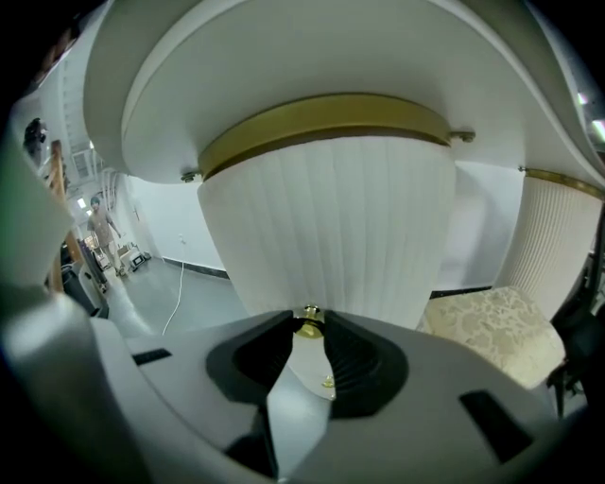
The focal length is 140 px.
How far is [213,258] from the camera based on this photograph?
1.123 metres

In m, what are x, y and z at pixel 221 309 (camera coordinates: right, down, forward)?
(-0.583, 0.468, 0.838)

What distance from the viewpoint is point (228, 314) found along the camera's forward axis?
0.802m

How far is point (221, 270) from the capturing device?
114.7 centimetres

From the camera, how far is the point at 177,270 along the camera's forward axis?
1374mm

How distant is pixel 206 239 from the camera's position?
1.044 m

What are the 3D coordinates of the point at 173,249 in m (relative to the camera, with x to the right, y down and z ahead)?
(-1.689, 0.098, 1.417)

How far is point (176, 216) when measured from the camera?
110.2cm

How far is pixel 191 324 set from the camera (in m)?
0.715

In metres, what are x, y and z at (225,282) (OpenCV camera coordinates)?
(-0.703, 0.353, 1.111)

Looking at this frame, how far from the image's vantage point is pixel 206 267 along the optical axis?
4.041ft

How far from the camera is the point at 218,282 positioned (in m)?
1.119
